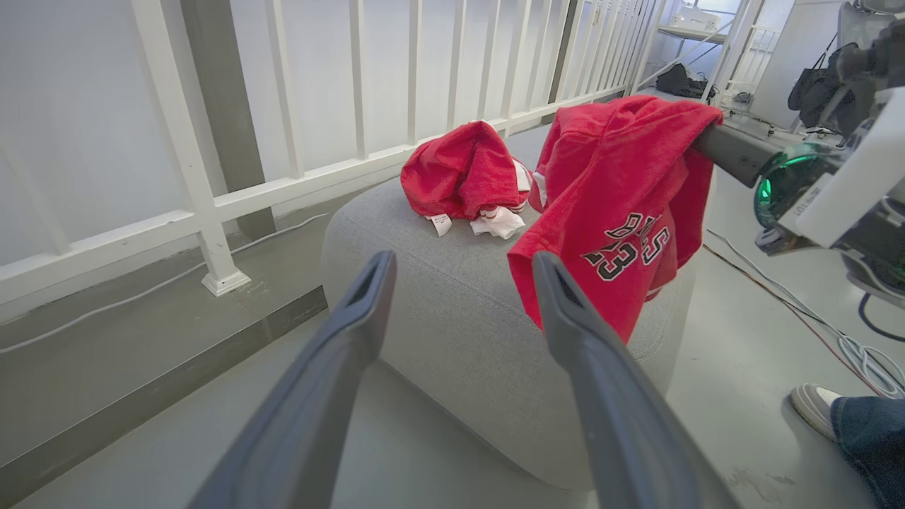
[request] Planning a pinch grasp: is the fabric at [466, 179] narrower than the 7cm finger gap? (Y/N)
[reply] N.
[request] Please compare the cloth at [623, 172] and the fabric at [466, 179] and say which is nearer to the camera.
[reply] The cloth.
